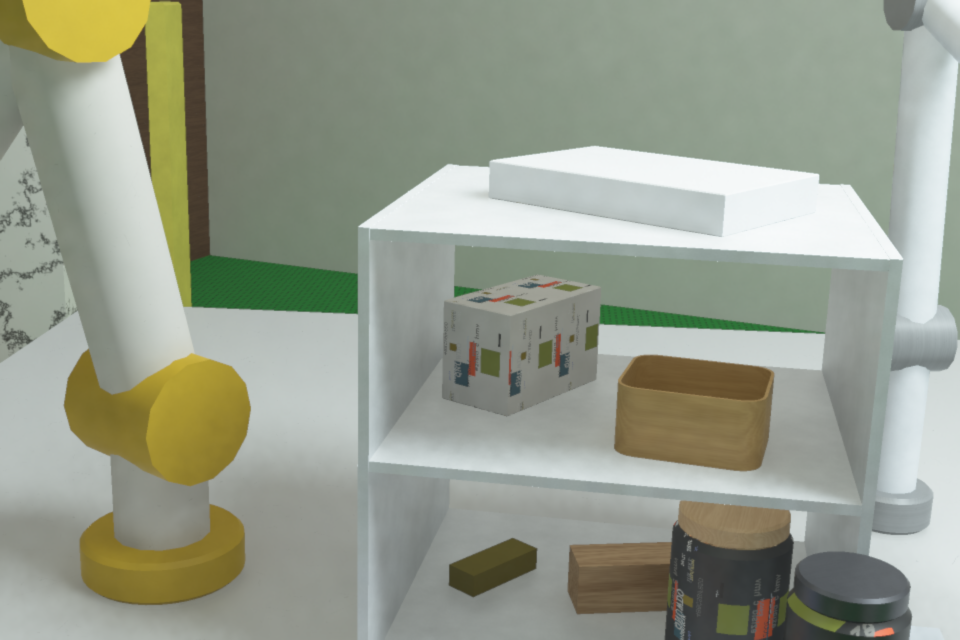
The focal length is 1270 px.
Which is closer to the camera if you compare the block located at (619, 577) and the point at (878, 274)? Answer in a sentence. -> The point at (878, 274) is the nearer one.
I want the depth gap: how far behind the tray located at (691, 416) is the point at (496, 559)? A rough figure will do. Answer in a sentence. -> My estimate is 0.17 meters.
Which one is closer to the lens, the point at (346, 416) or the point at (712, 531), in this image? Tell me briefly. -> the point at (712, 531)
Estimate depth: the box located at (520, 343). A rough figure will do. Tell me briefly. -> Depth: 0.92 meters.
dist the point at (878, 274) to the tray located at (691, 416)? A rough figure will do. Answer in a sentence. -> My estimate is 0.15 meters.
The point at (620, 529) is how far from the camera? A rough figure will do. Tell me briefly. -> Maybe 1.11 meters.
